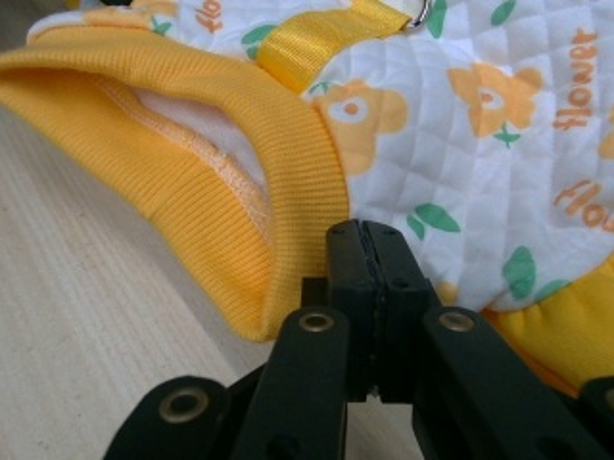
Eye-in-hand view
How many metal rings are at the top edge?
One, partly visible
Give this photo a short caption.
Black gripper over a flower-print quilted garment
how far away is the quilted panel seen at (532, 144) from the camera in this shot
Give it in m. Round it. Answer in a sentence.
The camera is 0.10 m from the quilted panel seen at (532, 144).
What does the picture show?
A black gripper reaches toward a white quilted fabric item with orange flowers, green leaves and yellow ribbed trim, lying on a pale wood-grain surface.
